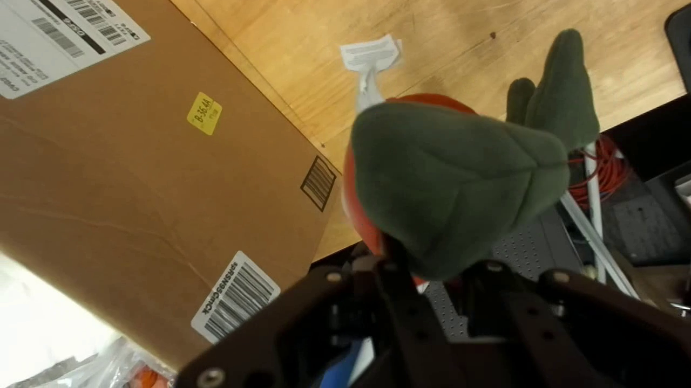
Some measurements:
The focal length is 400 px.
Looking through the camera, the radish at (459, 178) is about 13 centimeters away.
The distance from the camera to point (215, 348) comes out to 9 centimeters.
The distance from the camera to point (269, 15) is 42 centimeters.
Going straight from point (215, 348) to the radish at (459, 178) covers 8 centimeters.
